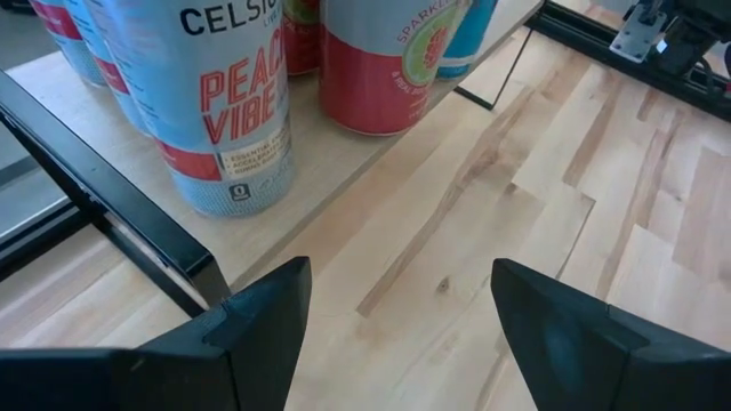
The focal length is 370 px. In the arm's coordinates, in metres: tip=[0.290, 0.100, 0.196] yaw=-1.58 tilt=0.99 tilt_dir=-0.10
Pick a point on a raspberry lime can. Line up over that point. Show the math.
Raspberry lime can: pixel (308, 41)
Spot straight below the gripper: (347, 398)
Offset right in the picture ≈ -0.043 m
Offset up in the picture ≈ 0.156 m
Picture right, in the arm's axes = (cos(yaw), sin(yaw)) = (cos(-1.58), sin(-1.58)) = (-0.009, -1.000)
Picture up, in the arm's axes = (-sin(yaw), cos(yaw)) = (1.000, -0.009)
Move = offset right · picture right + offset up · picture up = -0.043 · (-0.009, -1.000) + 0.156 · (1.000, -0.009) = (0.156, 0.042) m
Target = tip + move = (0.290, 0.100) + (0.156, 0.042) = (0.446, 0.142) m
Distance to move = √(0.156² + 0.042²) = 0.162 m
Lined up already (within 0.02 m)? 0.162 ≥ 0.02, so no
